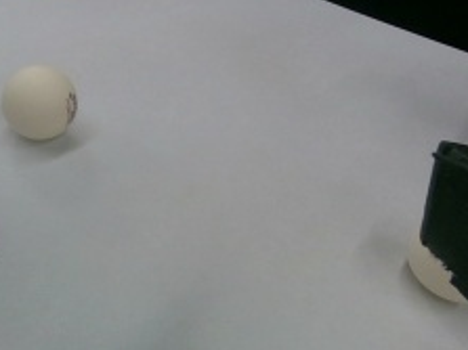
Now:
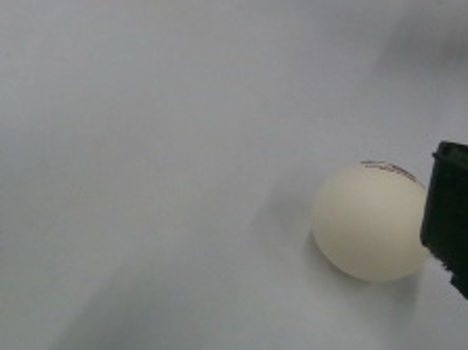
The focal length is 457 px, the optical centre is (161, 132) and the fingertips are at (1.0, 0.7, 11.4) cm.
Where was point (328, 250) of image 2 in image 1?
[421, 275]
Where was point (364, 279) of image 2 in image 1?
[452, 300]
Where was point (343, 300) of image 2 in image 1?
[434, 317]
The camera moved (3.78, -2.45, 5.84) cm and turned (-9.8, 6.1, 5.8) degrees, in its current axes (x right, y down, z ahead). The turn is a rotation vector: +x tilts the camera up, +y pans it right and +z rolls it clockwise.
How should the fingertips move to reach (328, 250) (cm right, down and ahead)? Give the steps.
Same point in image 1: (421, 275)
Lens distortion: small
Without the rotation = (421, 275) rotated by (9.8, -6.1, -5.8) degrees = (361, 166)
Shift in y = 166 - 250 = -84 px
Pixels from centre = 166 - 132 = 34 px
Depth = (focal length × move down - pixels from centre × move ahead) / shift = (457 × (-2.45) - 34 × 5.84) / (-84) = (-1119.65 - 198.56) / (-84) = -1318.21 / (-84) = 15.7 cm
Right of the camera = (x - centre x) × depth / focal length = (328 - 161) × 15.7 / 457 = 5.7 cm
Down from the camera = (y - centre y) × depth / focal length = (250 - 132) × 15.7 / 457 = 4.1 cm
Offset = (right, down, depth) - fingertips = (5.7, 4.1, 15.7) - (1.0, 0.7, 11.4) = (4.7, 3.4, 4.3) cm
Between the fingers? no
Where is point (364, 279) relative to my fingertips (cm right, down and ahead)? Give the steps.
Same point in image 1: (452, 300)
Lens distortion: small
Without the rotation = (452, 300) rotated by (9.8, -6.1, -5.8) degrees = (388, 184)
Shift in y = 184 - 279 = -95 px
Pixels from centre = 184 - 132 = 52 px
Depth = (focal length × move down - pixels from centre × move ahead) / shift = (457 × (-2.45) - 52 × 5.84) / (-95) = (-1119.65 - 303.68) / (-95) = -1423.33 / (-95) = 15.0 cm
Right of the camera = (x - centre x) × depth / focal length = (364 - 161) × 15.0 / 457 = 6.7 cm
Down from the camera = (y - centre y) × depth / focal length = (279 - 132) × 15.0 / 457 = 4.8 cm
Offset = (right, down, depth) - fingertips = (6.7, 4.8, 15.0) - (1.0, 0.7, 11.4) = (5.7, 4.1, 3.6) cm
Between the fingers? no
